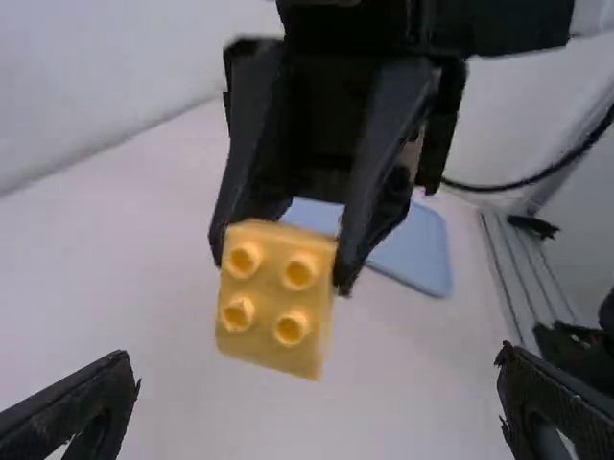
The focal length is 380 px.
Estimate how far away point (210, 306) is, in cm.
40.6
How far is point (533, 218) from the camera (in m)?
0.85
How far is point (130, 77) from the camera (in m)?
0.58
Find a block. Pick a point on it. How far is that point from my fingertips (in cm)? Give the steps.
Where the fingertips would meet: at (317, 369), depth ≈ 9.5 cm
Block: at (275, 285), depth ≈ 10.2 cm
Forward = object depth − fingertip depth = 10.2 − 9.5 = 0.7 cm
Right of the fingertips ≈ -1.1 cm
Down from the fingertips ≈ -2.0 cm
Straight-line distance = √(forward² + right² + down²) = √(0.7² + (-1.1)² + (-2.0)²) = 2.4 cm
